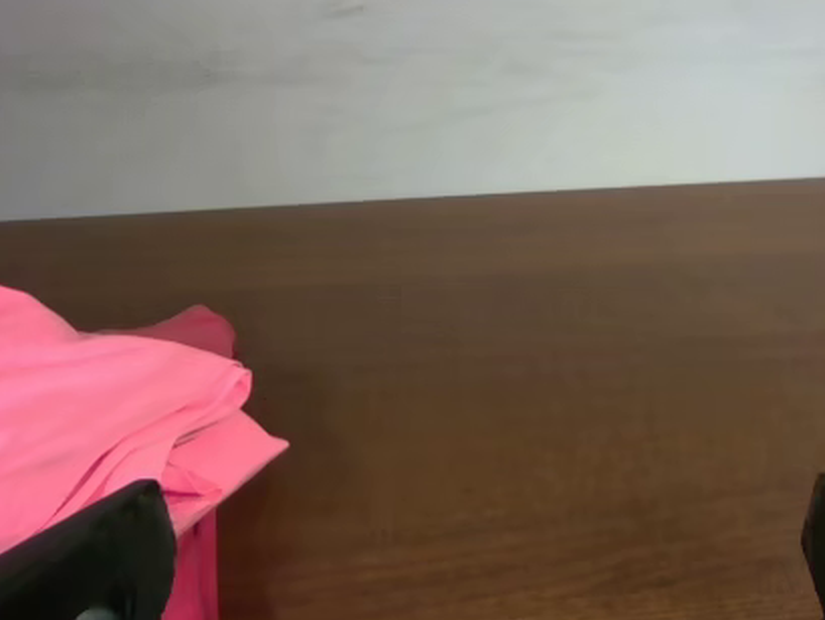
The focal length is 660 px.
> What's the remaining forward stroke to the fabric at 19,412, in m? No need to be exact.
That'd be 0.14 m.
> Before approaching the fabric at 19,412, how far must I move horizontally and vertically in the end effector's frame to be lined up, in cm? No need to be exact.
Move the gripper 19 cm to the left and 9 cm down.
